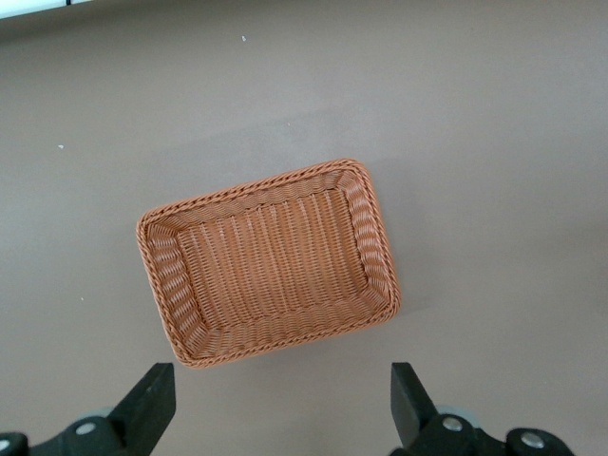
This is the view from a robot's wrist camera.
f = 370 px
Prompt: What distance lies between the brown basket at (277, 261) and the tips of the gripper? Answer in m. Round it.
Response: 0.42 m.

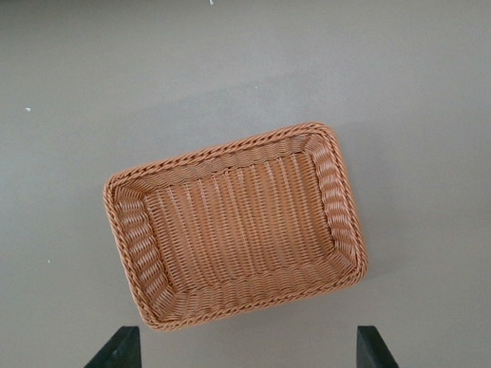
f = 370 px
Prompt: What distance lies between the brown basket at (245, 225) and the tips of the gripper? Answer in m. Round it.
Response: 0.42 m.

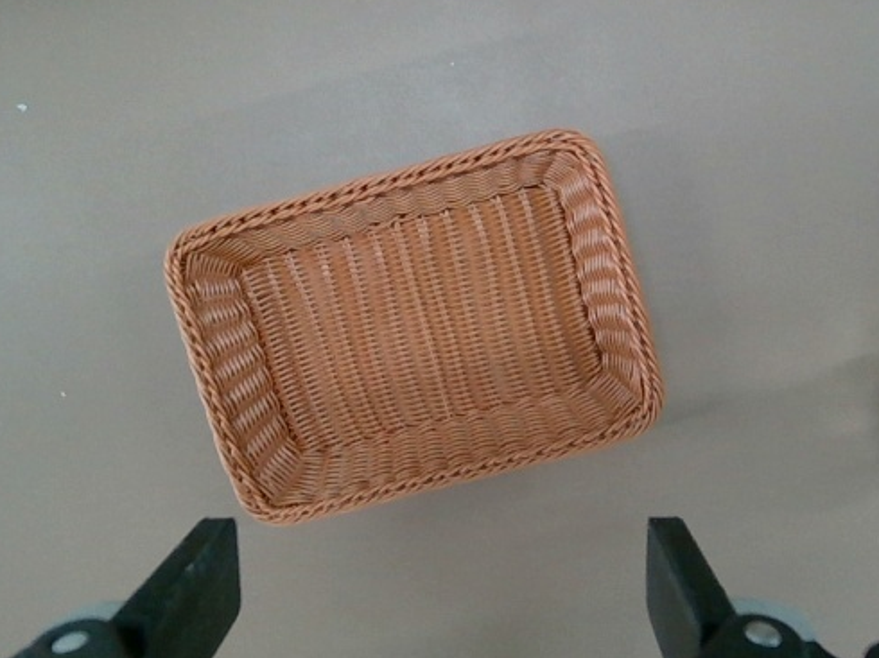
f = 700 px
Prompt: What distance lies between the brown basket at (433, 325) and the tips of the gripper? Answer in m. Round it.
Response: 0.42 m.

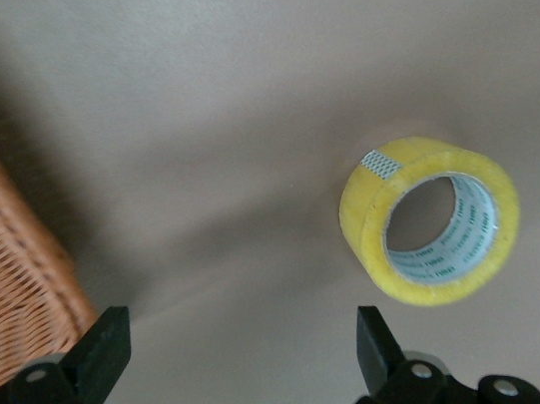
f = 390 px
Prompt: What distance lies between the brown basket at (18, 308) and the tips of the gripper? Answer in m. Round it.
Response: 0.20 m.

